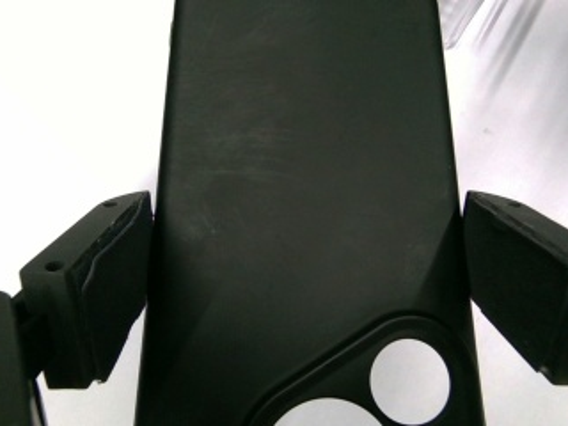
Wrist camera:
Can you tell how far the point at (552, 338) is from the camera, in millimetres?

66 mm

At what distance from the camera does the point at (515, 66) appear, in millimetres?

253 mm

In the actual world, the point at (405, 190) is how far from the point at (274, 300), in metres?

0.04 m

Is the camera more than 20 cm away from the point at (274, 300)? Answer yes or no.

no

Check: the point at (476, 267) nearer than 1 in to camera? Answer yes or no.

no

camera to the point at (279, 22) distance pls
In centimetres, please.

10 cm

